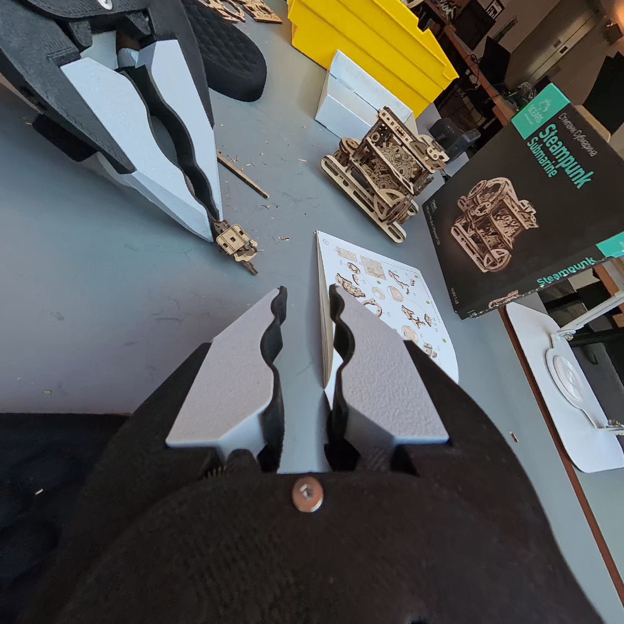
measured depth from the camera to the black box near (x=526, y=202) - 27cm.
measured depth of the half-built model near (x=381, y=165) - 28cm.
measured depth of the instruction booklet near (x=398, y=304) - 25cm.
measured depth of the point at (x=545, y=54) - 461cm.
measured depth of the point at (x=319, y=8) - 38cm.
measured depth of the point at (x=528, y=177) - 27cm.
